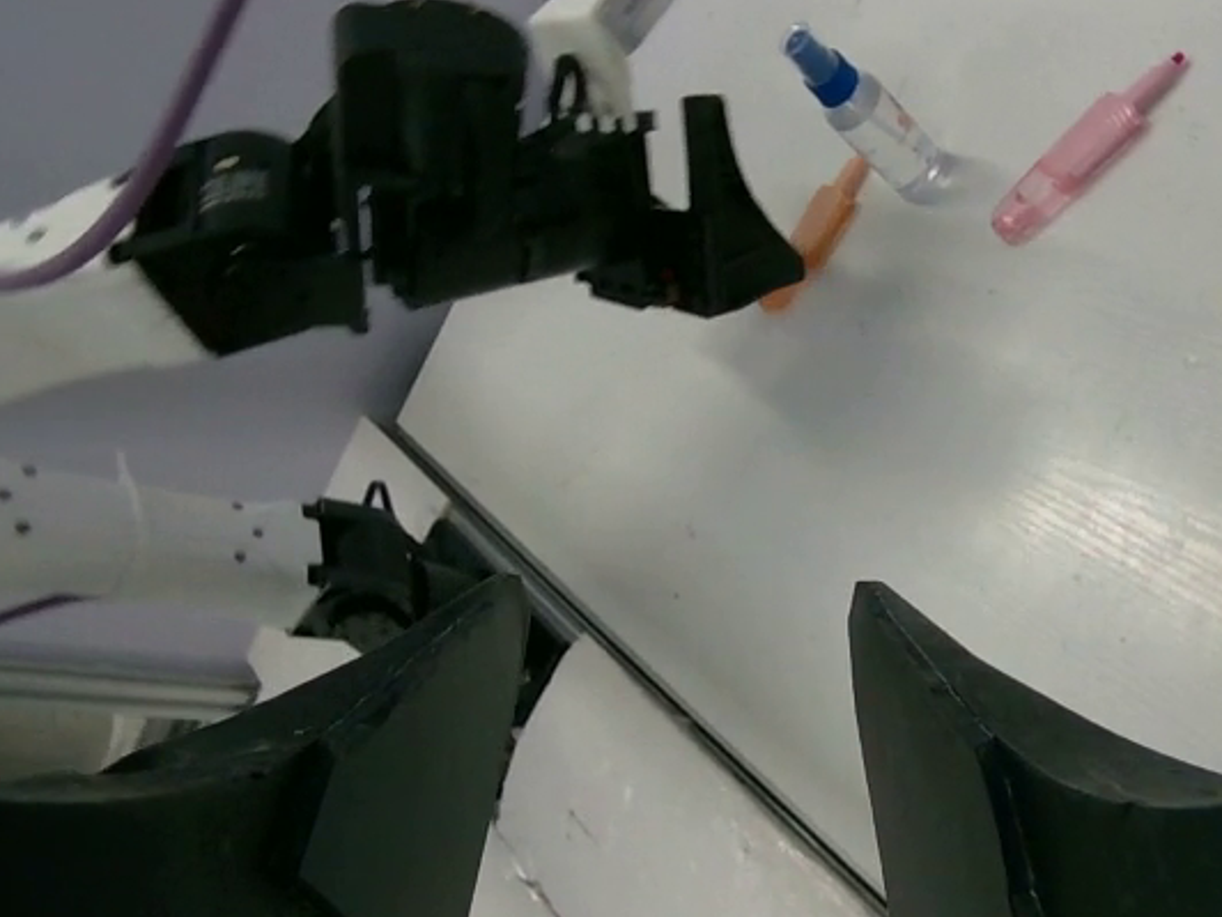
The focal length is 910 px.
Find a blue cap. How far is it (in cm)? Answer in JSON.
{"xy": [828, 74], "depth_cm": 43.0}
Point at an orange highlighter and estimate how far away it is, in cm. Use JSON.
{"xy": [828, 214], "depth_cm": 53.7}
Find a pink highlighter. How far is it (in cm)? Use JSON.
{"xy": [1115, 120], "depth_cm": 43.4}
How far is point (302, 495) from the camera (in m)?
0.858
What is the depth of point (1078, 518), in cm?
40.8
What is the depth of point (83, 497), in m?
0.456
